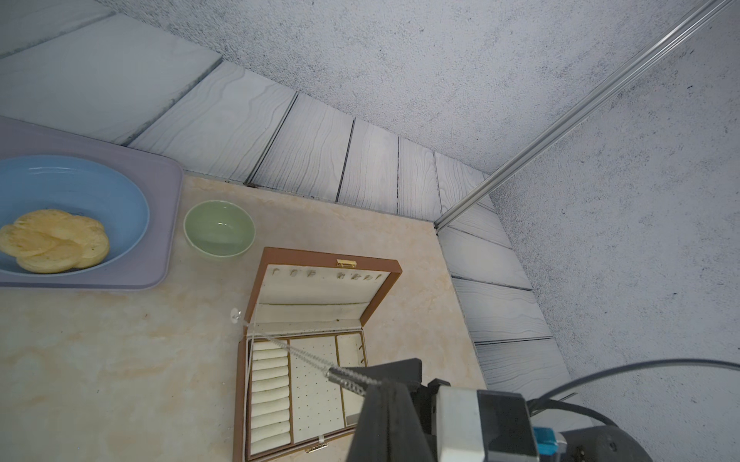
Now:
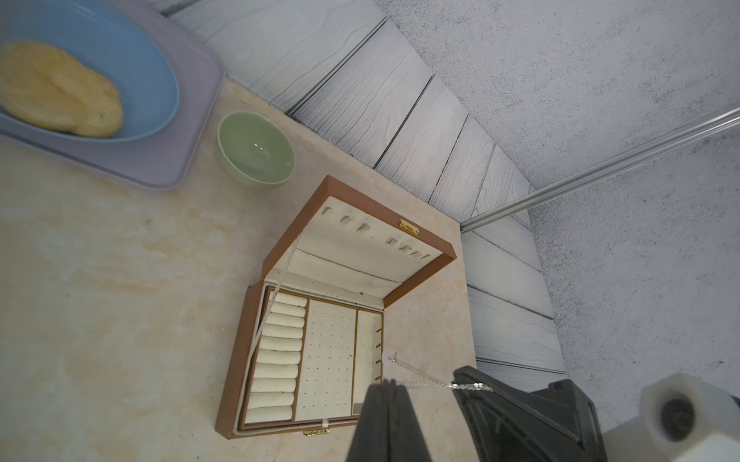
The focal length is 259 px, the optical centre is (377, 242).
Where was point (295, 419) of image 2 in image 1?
[294, 442]
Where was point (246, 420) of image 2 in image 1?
[252, 452]
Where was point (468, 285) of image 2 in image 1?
[454, 277]
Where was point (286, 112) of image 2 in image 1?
[244, 182]
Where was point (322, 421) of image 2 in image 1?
[318, 438]
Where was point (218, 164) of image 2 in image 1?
[193, 249]
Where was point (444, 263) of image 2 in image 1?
[394, 279]
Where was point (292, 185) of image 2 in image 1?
[261, 244]
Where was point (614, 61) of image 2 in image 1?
[503, 60]
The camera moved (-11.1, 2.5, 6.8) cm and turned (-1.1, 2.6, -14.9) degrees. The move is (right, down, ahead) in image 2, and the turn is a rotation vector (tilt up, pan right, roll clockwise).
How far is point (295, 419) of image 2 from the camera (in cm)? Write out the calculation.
In image 1: (294, 442)
Lens distortion: small, but non-square pixels can throw off triangulation
Depth ≈ 32.1 cm
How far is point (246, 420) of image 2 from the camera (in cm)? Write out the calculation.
In image 1: (252, 452)
Lens distortion: small, but non-square pixels can throw off triangulation
Depth ≈ 29.0 cm
